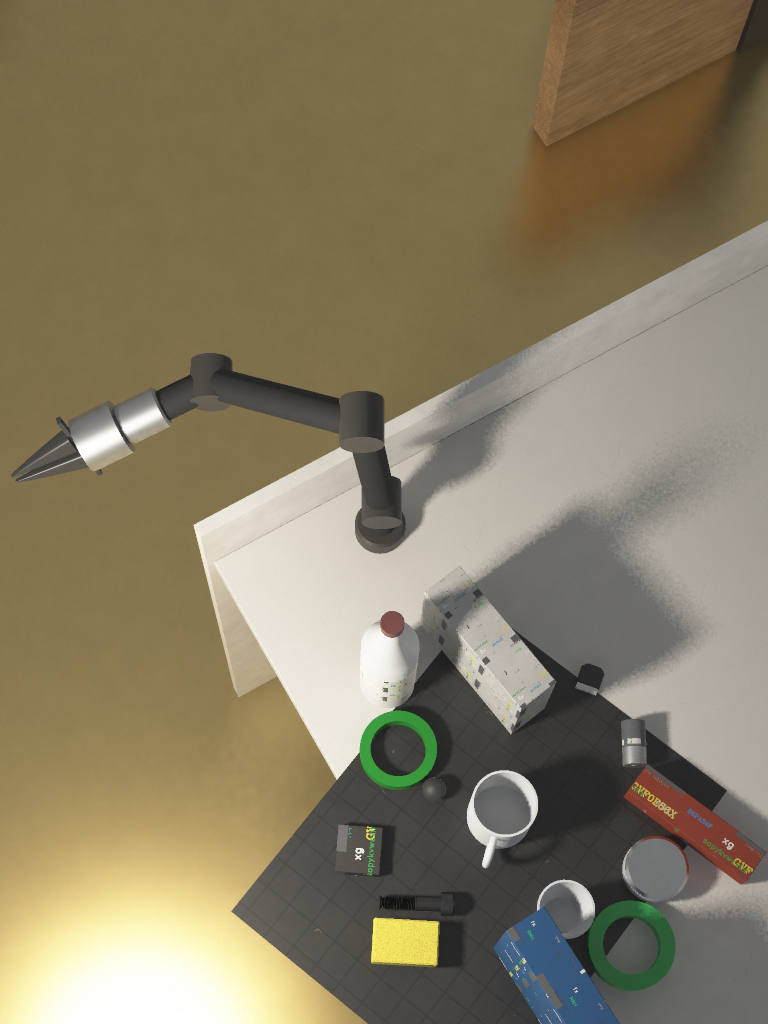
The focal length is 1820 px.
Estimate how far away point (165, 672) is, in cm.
334.8
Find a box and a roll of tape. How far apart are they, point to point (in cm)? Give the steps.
Box: pixel (358, 850), depth ≈ 242.2 cm
Roll of tape: pixel (408, 722), depth ≈ 247.8 cm
Offset in the image plane ≈ 17.7 cm
Depth offset = 247.8 - 242.2 = 5.6 cm
Straight-line distance = sqrt(offset in the image plane^2 + depth offset^2) = sqrt(17.7^2 + 5.6^2) = 18.6 cm
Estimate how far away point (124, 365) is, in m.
3.548
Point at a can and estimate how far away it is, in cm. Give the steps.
Pixel: (655, 869)
Edges: (632, 846), (678, 892)
Apparent size = sqrt((678 - 632)^2 + (892 - 846)^2) = 65 px
True size ≈ 8.4 cm
Distance from the camera = focal length * true size / apparent size = 1820 * 8.4 / 65 = 235.2 cm
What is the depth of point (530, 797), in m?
2.413
